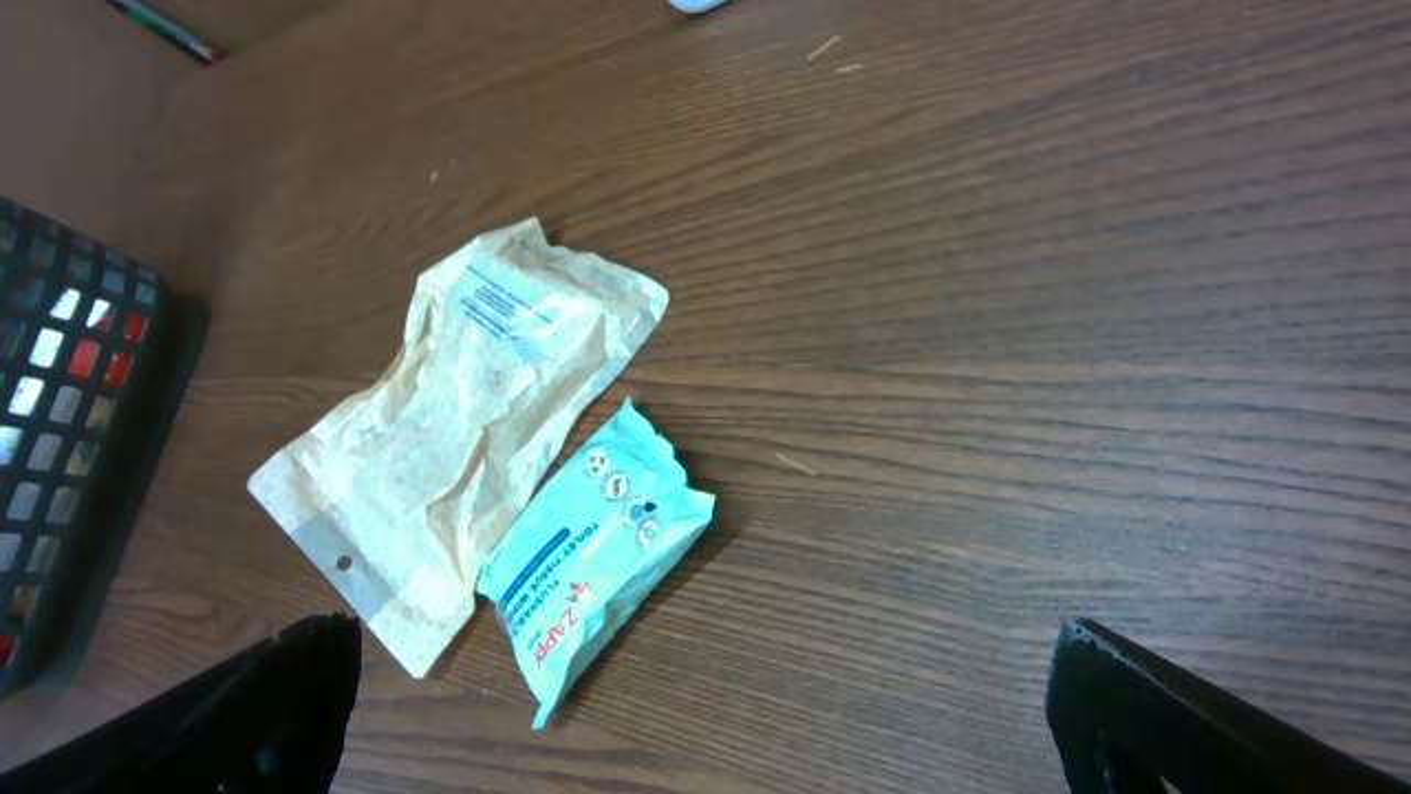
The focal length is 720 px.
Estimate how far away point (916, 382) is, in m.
0.279
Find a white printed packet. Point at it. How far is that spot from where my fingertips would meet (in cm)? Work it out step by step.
Where the fingertips would meet: pixel (697, 656), depth: about 9.5 cm
White printed packet: pixel (393, 488), depth: about 38.2 cm
Ahead = object depth - fingertip depth = 38.2 - 9.5 = 28.7 cm
Right of the fingertips: about -16.3 cm
Down from the fingertips: about 1.6 cm
Total distance = sqrt(ahead^2 + right^2 + down^2) = sqrt(28.7^2 + (-16.3)^2 + 1.6^2) = 33.0 cm
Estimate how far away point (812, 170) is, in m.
0.335
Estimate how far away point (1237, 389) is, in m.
0.225
